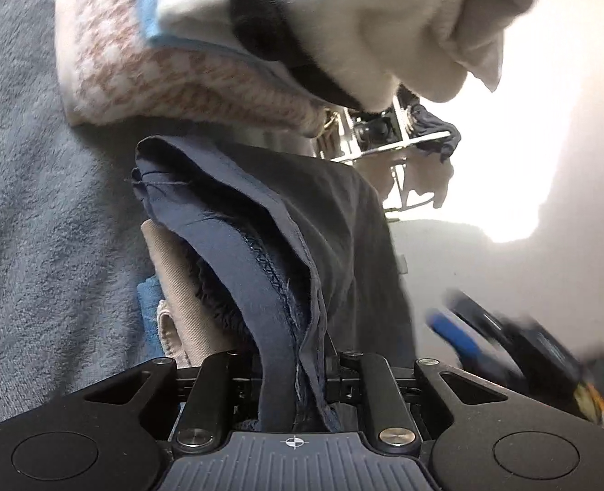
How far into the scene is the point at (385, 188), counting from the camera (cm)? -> Roughly 115.2 cm from the viewpoint.
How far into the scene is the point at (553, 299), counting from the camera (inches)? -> I'd estimate 38.7 in.
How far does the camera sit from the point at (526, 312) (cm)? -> 104.9 cm, roughly.
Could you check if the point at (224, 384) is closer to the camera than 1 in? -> Nope
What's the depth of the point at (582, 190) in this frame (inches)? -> Around 32.4 in.
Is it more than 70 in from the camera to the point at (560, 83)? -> Nope
